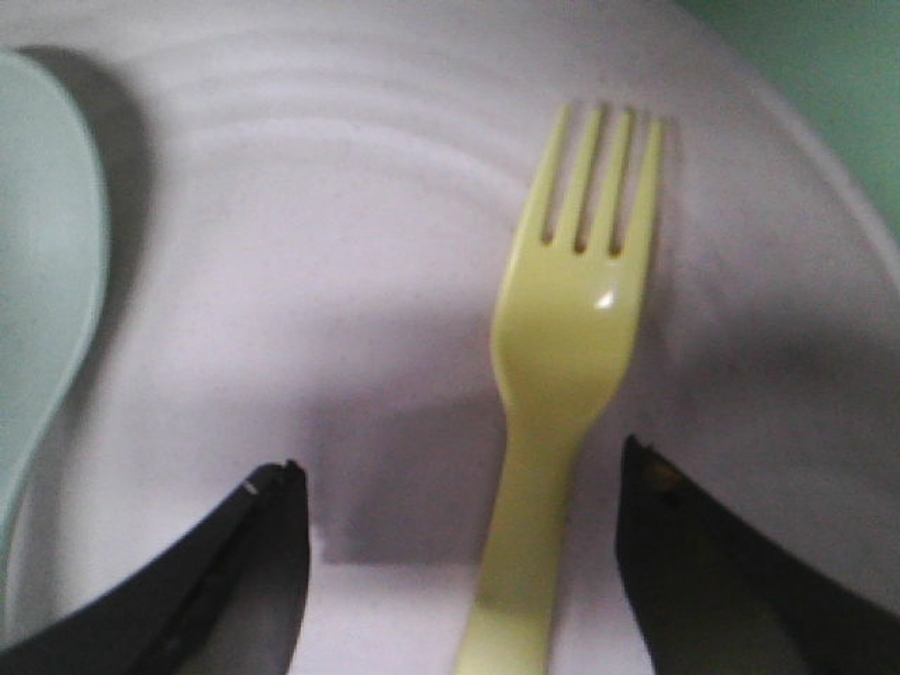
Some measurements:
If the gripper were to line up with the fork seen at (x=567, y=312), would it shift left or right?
Right
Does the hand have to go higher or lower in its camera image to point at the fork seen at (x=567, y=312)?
Up
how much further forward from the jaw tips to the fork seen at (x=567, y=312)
0.7 inches
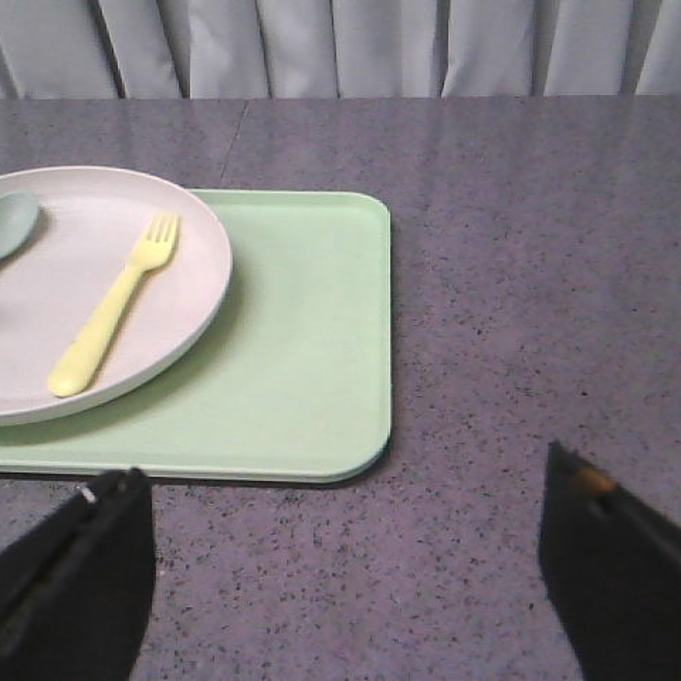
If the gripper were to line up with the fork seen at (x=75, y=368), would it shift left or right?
Left
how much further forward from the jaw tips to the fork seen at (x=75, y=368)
10.3 inches
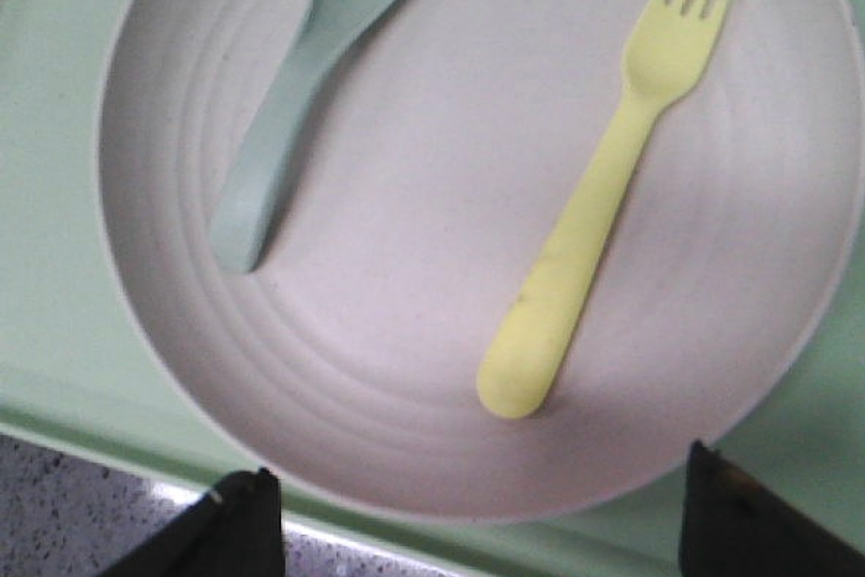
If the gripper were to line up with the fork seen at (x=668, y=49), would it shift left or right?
Right
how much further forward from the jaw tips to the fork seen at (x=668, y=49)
6.1 inches
